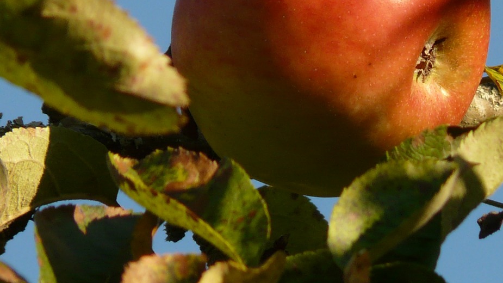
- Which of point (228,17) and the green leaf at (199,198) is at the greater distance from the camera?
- Point (228,17)
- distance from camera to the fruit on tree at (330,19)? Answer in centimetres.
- Approx. 27.3 centimetres
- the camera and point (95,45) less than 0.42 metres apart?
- Yes
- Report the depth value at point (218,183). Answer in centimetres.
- Approx. 23.3 centimetres
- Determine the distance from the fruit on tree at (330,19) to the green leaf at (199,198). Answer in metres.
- Approx. 0.060 metres
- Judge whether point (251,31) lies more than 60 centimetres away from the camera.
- No
